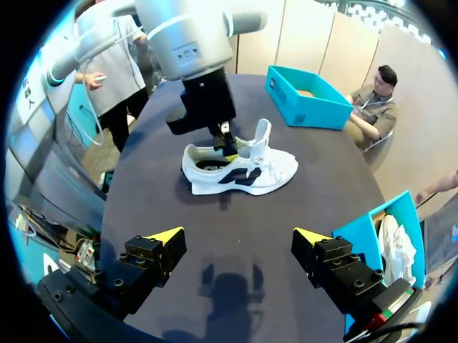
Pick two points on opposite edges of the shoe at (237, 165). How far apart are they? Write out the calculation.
True size ≈ 23.9 cm
Opposite edges: (190, 182), (279, 150)
Apparent size = √((279 - 190)² + (182 - 150)²) = 95 px
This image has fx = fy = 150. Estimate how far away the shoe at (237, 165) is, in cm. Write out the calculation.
Depth = focal length × true size / apparent size = 150 × 23.9 / 95 = 37.7 cm
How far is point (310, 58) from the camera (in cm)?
161.3
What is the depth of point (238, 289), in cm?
25.3
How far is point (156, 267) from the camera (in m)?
0.063
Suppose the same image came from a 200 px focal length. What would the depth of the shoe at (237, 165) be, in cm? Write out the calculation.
Depth = focal length × true size / apparent size = 200 × 23.9 / 95 = 50.3 cm
